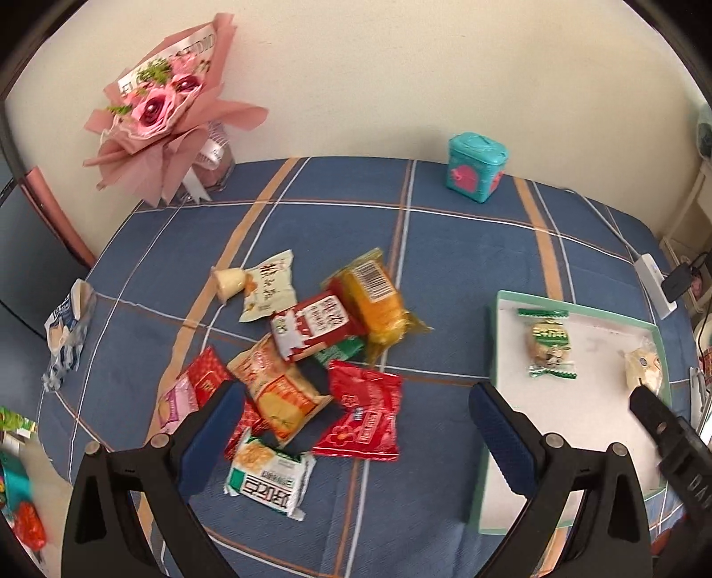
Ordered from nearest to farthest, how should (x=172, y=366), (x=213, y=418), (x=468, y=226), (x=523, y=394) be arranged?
1. (x=213, y=418)
2. (x=523, y=394)
3. (x=172, y=366)
4. (x=468, y=226)

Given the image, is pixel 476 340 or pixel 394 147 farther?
pixel 394 147

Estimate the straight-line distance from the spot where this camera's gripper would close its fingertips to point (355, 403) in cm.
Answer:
7.6

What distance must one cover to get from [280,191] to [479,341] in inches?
14.68

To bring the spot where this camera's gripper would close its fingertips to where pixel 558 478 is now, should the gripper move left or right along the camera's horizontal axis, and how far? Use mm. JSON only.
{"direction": "right", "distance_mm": 54}

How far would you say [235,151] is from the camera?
1.570ft

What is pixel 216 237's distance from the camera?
37.2 centimetres

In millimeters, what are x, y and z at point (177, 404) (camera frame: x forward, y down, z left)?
(204, 92, 165)

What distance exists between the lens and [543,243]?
31.2 centimetres

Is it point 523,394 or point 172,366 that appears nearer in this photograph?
point 523,394

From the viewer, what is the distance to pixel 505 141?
1.195 feet

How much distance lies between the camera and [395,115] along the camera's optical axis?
1.252 ft

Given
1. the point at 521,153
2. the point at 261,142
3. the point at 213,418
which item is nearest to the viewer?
the point at 213,418

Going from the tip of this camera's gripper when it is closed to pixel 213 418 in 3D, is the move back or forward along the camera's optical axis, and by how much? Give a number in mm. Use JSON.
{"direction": "back", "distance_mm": 53}

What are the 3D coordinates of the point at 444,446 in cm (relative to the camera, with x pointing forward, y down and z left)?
(20.8, 12.3, -7.9)

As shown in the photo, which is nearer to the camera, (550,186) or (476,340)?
(476,340)

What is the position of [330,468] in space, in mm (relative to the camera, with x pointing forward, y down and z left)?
(207, 142, 21)

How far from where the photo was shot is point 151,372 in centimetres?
26.1

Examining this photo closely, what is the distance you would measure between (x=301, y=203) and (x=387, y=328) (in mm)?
258

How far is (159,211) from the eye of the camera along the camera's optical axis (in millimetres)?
449

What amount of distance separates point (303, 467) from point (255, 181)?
1.528ft

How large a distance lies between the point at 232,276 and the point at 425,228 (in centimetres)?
24.8

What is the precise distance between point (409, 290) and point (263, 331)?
16.4 cm

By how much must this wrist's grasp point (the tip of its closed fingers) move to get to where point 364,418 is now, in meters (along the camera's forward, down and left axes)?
(0.059, 0.048, -0.007)

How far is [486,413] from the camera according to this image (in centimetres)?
8.8

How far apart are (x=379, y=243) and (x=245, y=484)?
0.298m

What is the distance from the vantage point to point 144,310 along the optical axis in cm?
31.3
